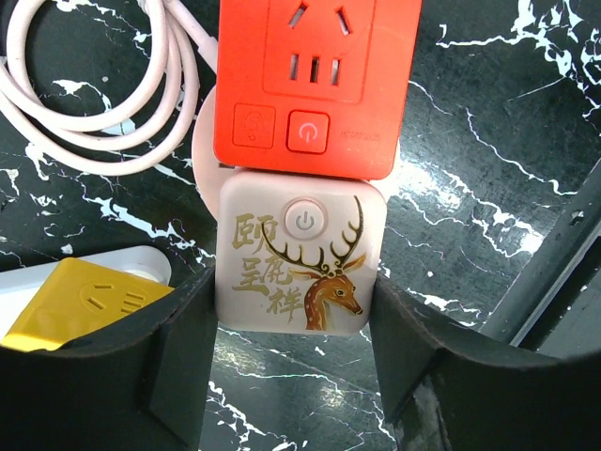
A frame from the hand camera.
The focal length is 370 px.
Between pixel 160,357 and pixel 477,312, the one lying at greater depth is pixel 477,312.
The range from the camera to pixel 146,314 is 9 cm.
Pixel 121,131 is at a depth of 20 cm.
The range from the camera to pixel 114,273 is 18 cm.
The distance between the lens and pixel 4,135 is 19 cm.
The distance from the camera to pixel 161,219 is 21 cm.
